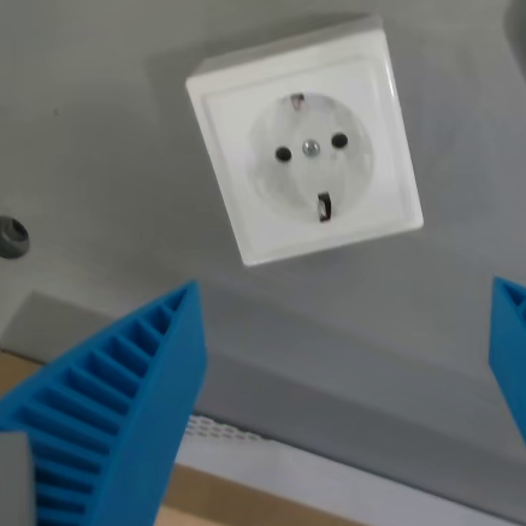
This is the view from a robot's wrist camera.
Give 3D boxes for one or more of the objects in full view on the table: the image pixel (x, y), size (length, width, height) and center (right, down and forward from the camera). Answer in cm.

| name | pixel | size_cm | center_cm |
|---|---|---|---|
| white power socket | [305, 139] | [6.1, 5.8, 5.0] | [1.6, -4.2, 24.3] |

